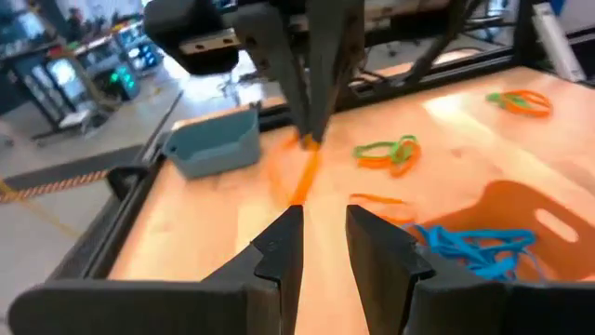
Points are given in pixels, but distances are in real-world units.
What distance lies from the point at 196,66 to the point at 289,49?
0.281 feet

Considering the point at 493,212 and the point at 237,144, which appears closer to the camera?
the point at 493,212

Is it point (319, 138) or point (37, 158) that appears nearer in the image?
point (319, 138)

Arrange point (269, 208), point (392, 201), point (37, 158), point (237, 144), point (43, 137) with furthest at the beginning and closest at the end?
point (43, 137)
point (37, 158)
point (237, 144)
point (269, 208)
point (392, 201)

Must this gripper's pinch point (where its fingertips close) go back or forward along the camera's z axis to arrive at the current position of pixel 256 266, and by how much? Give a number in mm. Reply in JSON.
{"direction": "back", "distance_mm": 47}

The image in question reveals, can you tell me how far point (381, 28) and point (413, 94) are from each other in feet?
1.405

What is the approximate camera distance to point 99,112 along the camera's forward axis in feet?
12.491

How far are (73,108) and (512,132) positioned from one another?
4.710 metres

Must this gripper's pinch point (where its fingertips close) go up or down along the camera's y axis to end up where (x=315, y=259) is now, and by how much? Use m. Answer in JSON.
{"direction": "down", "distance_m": 0.073}

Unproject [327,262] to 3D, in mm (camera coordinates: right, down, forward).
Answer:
(28, 94, 305)

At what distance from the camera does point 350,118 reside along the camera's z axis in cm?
55.3

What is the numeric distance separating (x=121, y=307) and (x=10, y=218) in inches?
128.52

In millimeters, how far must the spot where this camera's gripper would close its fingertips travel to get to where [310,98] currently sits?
80

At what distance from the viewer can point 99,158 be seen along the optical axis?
2.890m

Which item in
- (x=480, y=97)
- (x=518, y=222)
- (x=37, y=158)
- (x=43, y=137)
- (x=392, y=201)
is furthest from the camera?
(x=43, y=137)

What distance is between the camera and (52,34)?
3.645 m

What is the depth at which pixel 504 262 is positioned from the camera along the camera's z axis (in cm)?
21.5

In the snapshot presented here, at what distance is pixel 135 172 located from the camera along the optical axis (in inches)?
20.20

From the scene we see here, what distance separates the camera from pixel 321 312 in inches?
10.35

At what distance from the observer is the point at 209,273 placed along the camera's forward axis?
326 millimetres

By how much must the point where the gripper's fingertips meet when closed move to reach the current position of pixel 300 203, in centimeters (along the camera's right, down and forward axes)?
(-0.9, 2.3, 28.0)

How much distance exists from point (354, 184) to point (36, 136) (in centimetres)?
463.5

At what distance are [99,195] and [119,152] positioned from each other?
0.740 m

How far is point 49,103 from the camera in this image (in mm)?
3652

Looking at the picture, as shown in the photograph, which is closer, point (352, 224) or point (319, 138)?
point (352, 224)

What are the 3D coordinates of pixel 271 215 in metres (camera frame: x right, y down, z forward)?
(-0.037, 0.057, 0.383)

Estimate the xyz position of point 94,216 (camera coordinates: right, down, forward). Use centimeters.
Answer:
(-143.7, 32.1, 208.5)
